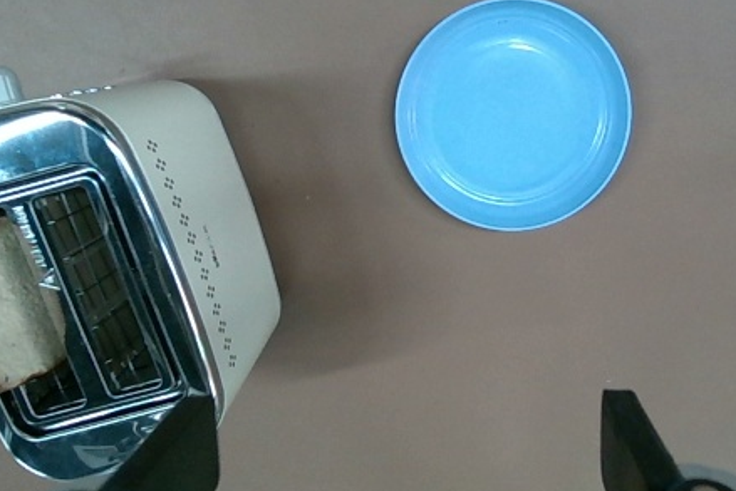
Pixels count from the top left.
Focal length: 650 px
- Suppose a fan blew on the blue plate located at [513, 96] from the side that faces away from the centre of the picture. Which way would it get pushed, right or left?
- Left.
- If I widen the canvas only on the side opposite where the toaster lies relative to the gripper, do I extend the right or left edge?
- Right.
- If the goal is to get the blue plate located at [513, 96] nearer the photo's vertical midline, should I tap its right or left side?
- Right.
